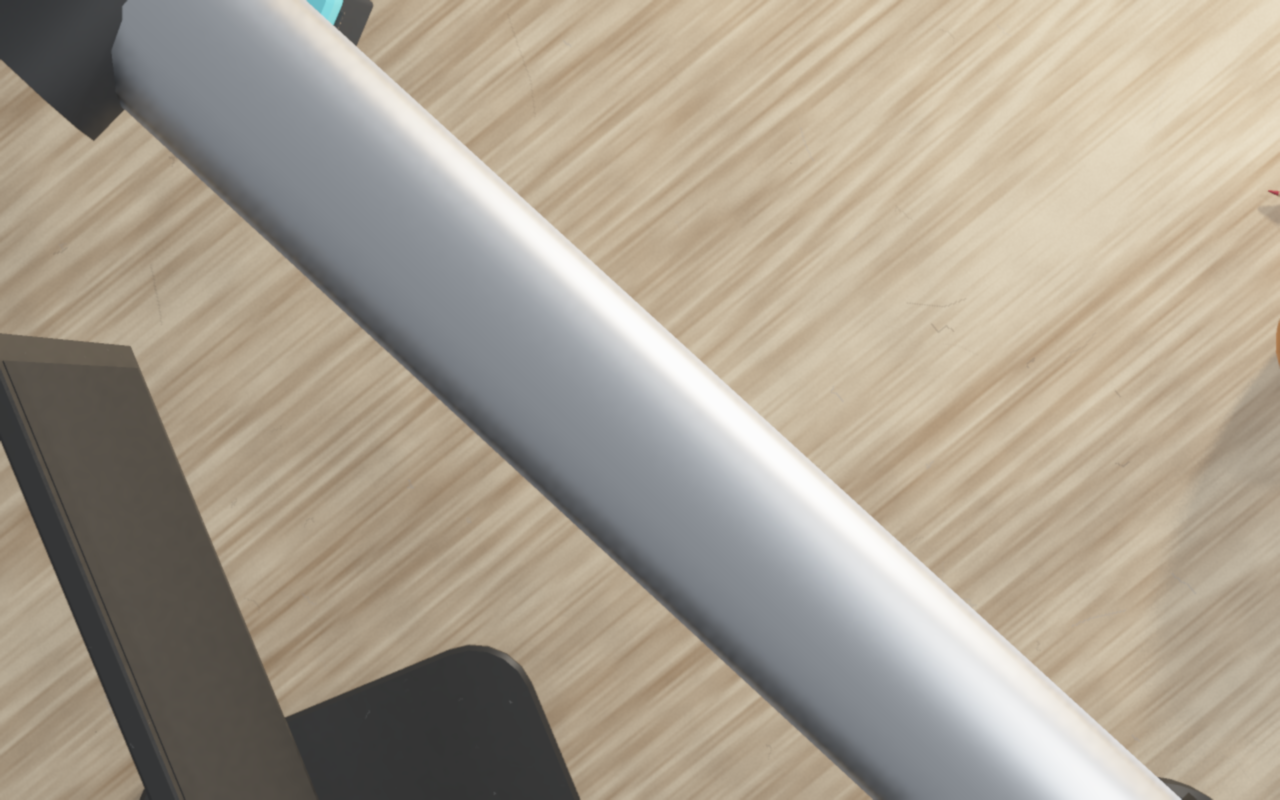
The spot at pixel (x=1122, y=26) is at a depth of 1.60 metres.
Relative to the camera, the spot at pixel (x=91, y=328) is deeper than the spot at pixel (x=884, y=718) by 0.56 metres.
In terms of distance to the camera, between the spot at pixel (x=920, y=765) and the spot at pixel (x=370, y=753) the larger belongs to the spot at pixel (x=370, y=753).
The z-distance from the camera to the spot at pixel (x=1025, y=70) is 1.60 metres.
The distance from the camera to the spot at pixel (x=482, y=766) is 1.59 metres.
